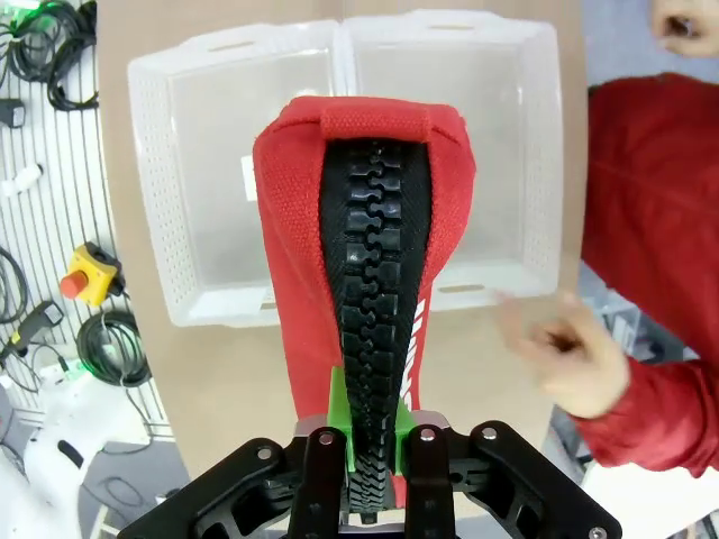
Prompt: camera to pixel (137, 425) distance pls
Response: About 69.4 cm from the camera.

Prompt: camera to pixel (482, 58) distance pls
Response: About 39.6 cm from the camera.

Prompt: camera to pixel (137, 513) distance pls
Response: About 190.4 cm from the camera.

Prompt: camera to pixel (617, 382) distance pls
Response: About 27.0 cm from the camera.

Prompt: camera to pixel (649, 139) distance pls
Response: About 37.2 cm from the camera.

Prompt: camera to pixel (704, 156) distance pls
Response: About 29.2 cm from the camera.

